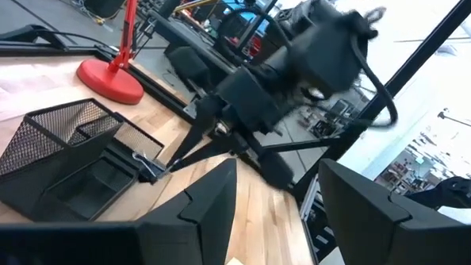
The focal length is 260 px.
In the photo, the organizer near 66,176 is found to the left of the gripper.
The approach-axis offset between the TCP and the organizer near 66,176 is 0.185 m.
